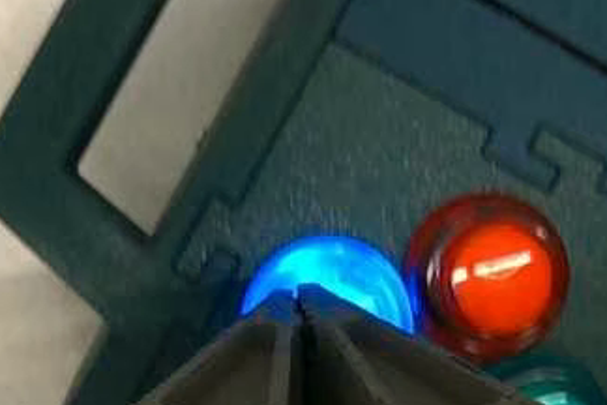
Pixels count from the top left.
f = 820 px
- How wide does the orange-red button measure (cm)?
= 3
